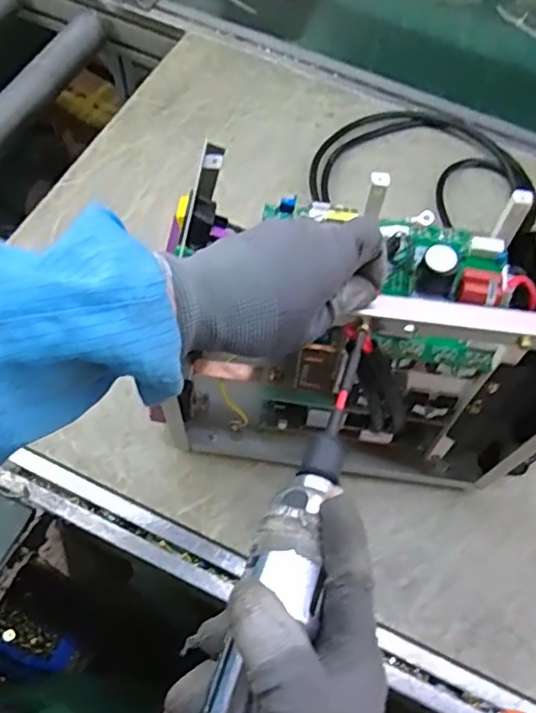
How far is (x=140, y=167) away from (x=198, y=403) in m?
0.347

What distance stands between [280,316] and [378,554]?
29.7 cm

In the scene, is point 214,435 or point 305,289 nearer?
point 305,289

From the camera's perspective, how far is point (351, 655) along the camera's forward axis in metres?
0.234

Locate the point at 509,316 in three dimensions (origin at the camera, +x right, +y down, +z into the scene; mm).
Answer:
(145, -22, 362)

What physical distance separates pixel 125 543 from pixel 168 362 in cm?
29.3

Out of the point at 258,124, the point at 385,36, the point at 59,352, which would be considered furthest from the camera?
the point at 385,36

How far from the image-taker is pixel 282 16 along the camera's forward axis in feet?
2.956

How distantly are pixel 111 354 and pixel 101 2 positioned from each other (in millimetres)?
817

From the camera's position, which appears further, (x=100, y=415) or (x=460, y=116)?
(x=460, y=116)

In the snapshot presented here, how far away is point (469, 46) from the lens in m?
0.875

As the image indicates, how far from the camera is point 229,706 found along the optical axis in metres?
0.221

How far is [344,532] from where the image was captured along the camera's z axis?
0.258 meters

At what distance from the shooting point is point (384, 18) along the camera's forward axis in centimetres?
89.3

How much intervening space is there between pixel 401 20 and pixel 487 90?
16.3cm

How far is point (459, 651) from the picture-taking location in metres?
0.475

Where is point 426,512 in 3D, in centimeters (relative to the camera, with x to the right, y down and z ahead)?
(14.6, 14.5, 53.2)

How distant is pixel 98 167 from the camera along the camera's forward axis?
73.6 cm

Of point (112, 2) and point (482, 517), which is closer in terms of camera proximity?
point (482, 517)

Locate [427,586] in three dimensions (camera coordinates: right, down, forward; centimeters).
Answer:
(14.0, 20.3, 49.7)

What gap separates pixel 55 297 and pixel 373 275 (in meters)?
0.183

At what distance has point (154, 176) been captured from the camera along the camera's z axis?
0.736m

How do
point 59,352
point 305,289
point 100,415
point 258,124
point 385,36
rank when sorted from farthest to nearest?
1. point 385,36
2. point 258,124
3. point 100,415
4. point 305,289
5. point 59,352
